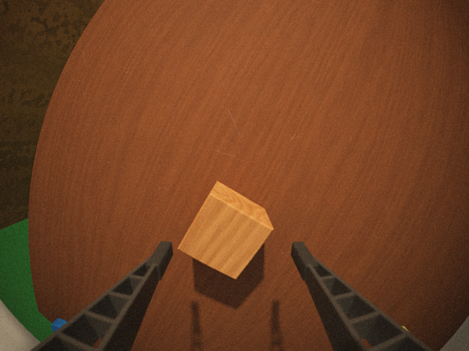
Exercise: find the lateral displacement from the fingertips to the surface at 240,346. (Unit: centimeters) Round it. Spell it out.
one centimetre right

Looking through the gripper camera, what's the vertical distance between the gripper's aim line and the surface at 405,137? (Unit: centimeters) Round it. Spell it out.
seven centimetres up

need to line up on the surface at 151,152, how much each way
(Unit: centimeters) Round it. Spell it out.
seven centimetres left / five centimetres up

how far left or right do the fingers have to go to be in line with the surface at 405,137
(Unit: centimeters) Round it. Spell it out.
eighteen centimetres right

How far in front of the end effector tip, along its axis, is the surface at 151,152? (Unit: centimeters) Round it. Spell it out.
six centimetres

